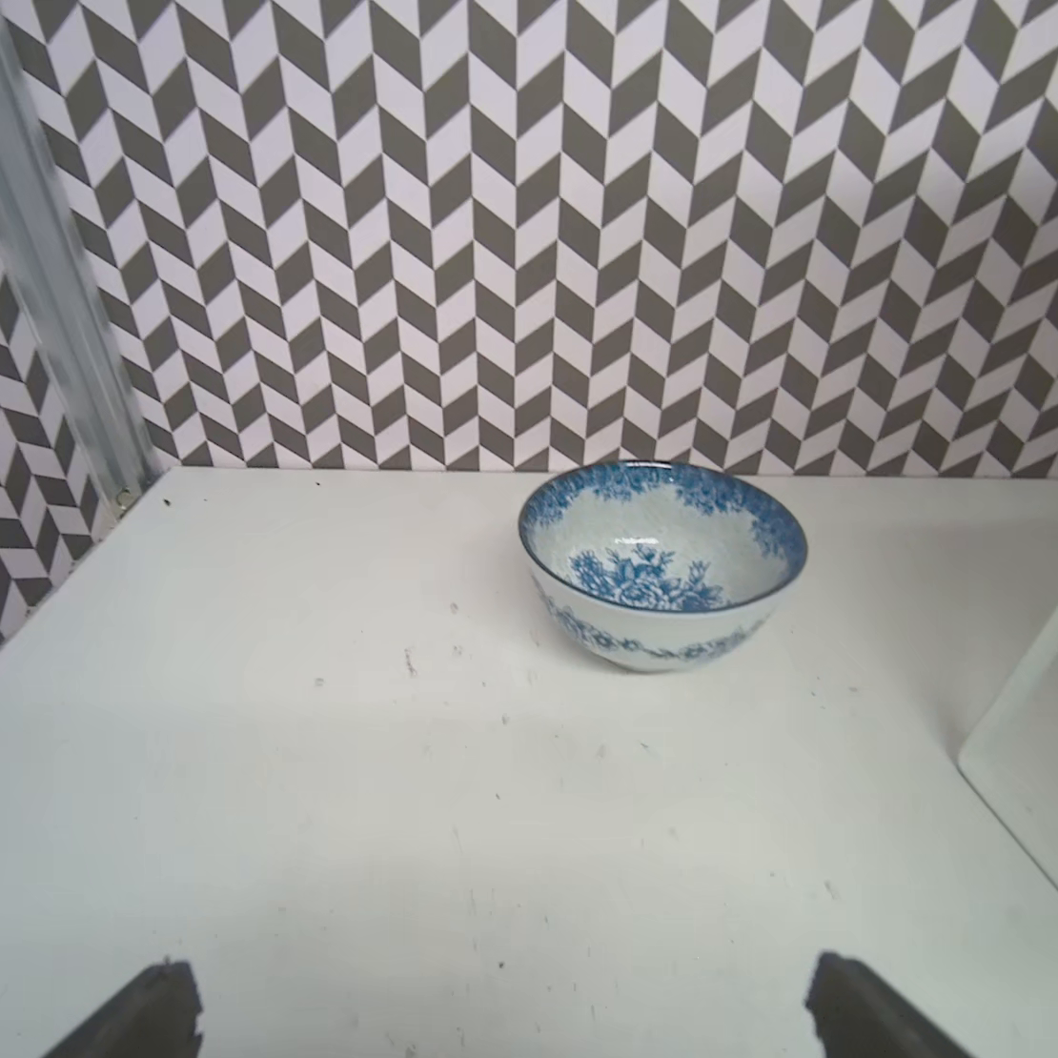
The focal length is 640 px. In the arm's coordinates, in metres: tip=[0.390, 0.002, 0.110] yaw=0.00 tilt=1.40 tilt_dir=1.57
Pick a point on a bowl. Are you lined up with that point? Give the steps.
Bowl: at (661, 565)
Spot straight below the gripper: below the picture
Offset right in the picture ≈ 0.100 m
Offset up in the picture ≈ 0.226 m
Picture right, in the arm's axes = (cos(yaw), sin(yaw)) = (cos(0.00), sin(0.00)) = (1.000, 0.000)
Picture up, in the arm's axes = (-sin(yaw), cos(yaw)) = (0.000, 1.000)
Move = offset right × picture right + offset up × picture up = 0.100 × (1.000, 0.000) + 0.226 × (0.000, 1.000) = (0.100, 0.226) m
Goal = tip + move = (0.390, 0.002) + (0.100, 0.226) = (0.490, 0.228) m
Distance to move = √(0.100² + 0.226²) = 0.247 m
Lined up (within 0.02 m)? 0.247 ≥ 0.02, so no
